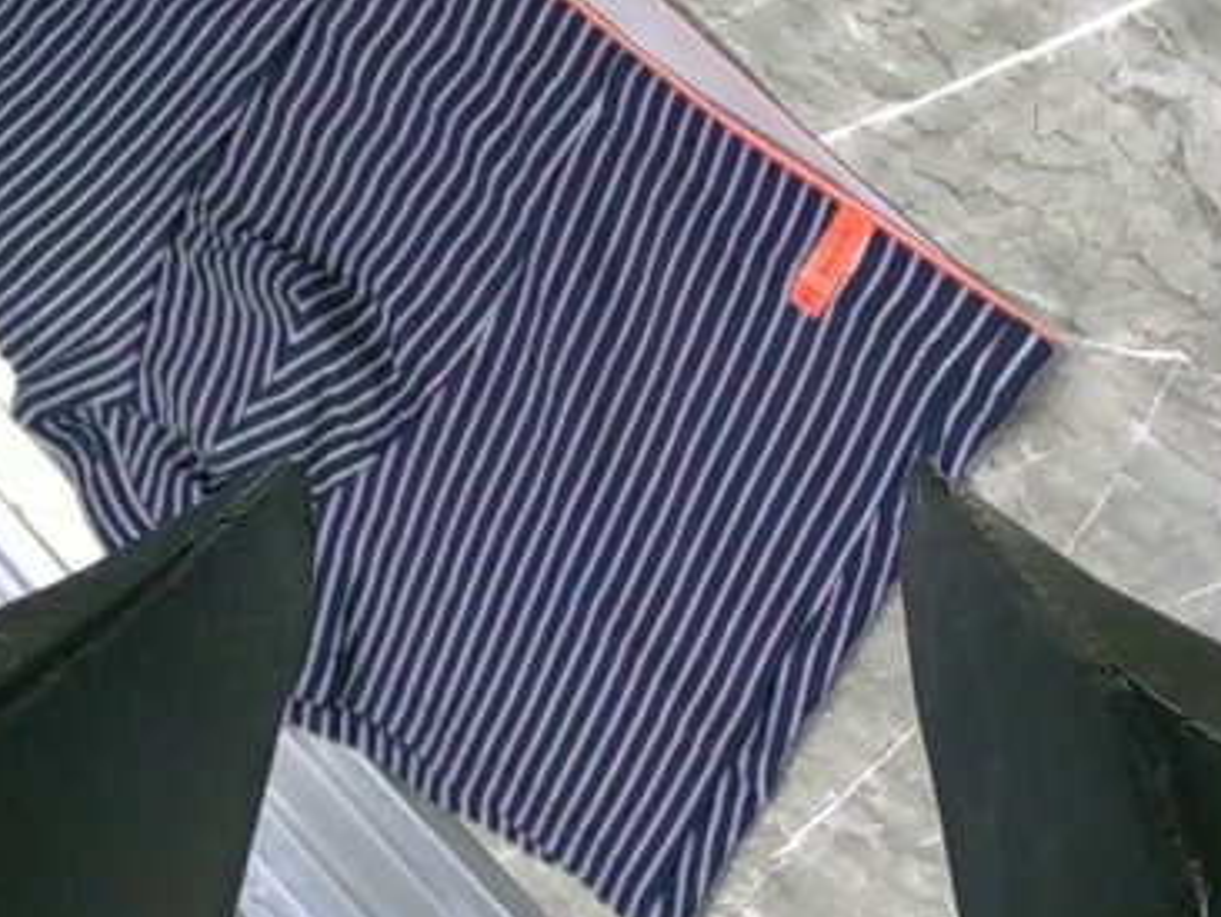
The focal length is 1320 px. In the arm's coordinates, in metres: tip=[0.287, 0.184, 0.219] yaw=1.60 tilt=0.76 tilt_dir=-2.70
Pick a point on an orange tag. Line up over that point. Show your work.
Orange tag: at (839, 251)
Where the gripper would land: (913, 268)
Error right in the picture ≈ -0.019 m
Error up in the picture ≈ 0.004 m
Picture right, in the arm's axes = (cos(yaw), sin(yaw)) = (cos(1.60), sin(1.60)) = (-0.029, 1.000)
Picture up, in the arm's axes = (-sin(yaw), cos(yaw)) = (-1.000, -0.029)
Move = error right × picture right + error up × picture up = -0.019 × (-0.029, 1.000) + 0.004 × (-1.000, -0.029) = (-0.003, -0.019) m
Target = tip + move = (0.287, 0.184) + (-0.003, -0.019) = (0.284, 0.165) m
Distance to move = √((-0.003)² + (-0.019)²) = 0.019 m
Lined up before the move (within 0.02 m)? 0.019 < 0.02, so yes
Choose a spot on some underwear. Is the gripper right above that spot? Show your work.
Underwear: at (305, 151)
Where the gripper would land: (913, 268)
Error right in the picture ≈ -0.182 m
Error up in the picture ≈ 0.026 m
Picture right, in the arm's axes = (cos(yaw), sin(yaw)) = (cos(1.60), sin(1.60)) = (-0.029, 1.000)
Picture up, in the arm's axes = (-sin(yaw), cos(yaw)) = (-1.000, -0.029)
Move = error right × picture right + error up × picture up = -0.182 × (-0.029, 1.000) + 0.026 × (-1.000, -0.029) = (-0.021, -0.183) m
Target = tip + move = (0.287, 0.184) + (-0.021, -0.183) = (0.266, 0.001) m
Distance to move = √((-0.021)² + (-0.183)²) = 0.184 m
Lined up (within 0.02 m)? 0.184 ≥ 0.02, so no
